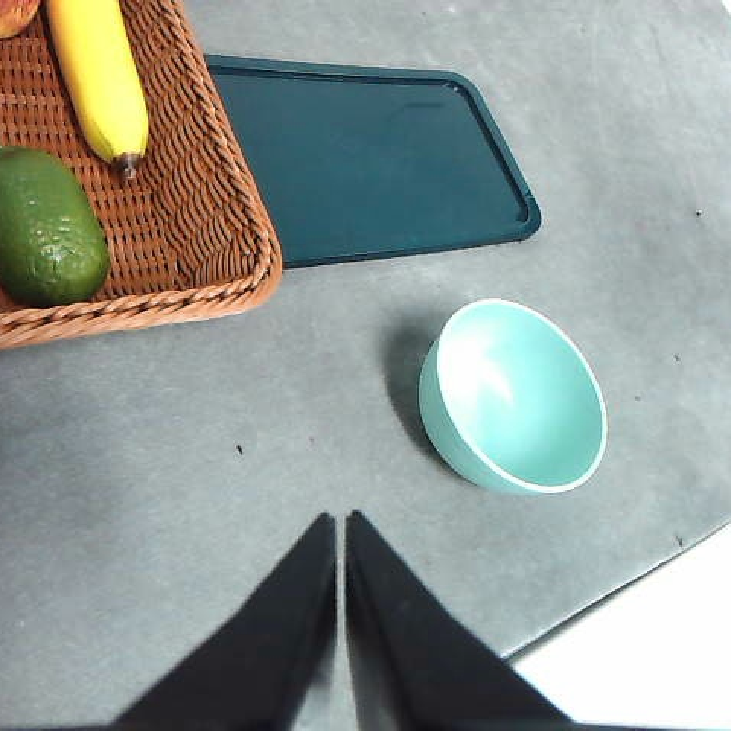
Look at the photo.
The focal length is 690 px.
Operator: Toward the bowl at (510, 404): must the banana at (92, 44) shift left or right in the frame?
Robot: Right
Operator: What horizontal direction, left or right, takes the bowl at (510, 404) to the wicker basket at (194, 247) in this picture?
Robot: Left
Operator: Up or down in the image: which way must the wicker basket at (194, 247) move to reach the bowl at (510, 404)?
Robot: Down
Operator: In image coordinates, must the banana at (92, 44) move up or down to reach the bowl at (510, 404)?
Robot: Down
